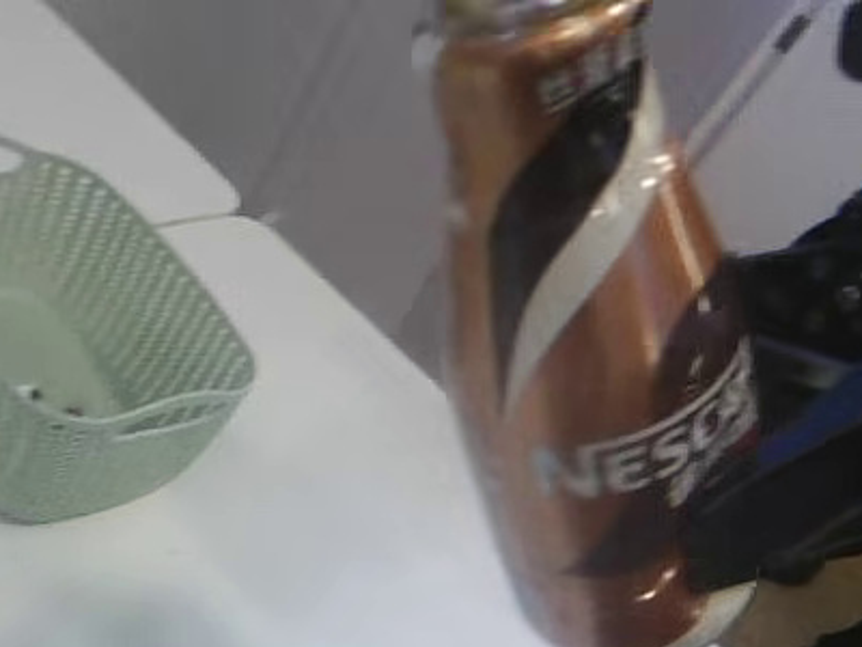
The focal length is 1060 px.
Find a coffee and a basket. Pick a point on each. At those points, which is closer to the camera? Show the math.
Coffee: at (585, 389), depth: about 16.8 cm
Basket: at (48, 326), depth: about 67.2 cm
Comparison: 16.8 < 67.2
Answer: coffee
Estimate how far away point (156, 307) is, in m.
0.640
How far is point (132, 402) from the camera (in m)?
0.653
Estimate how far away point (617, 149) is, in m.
0.154
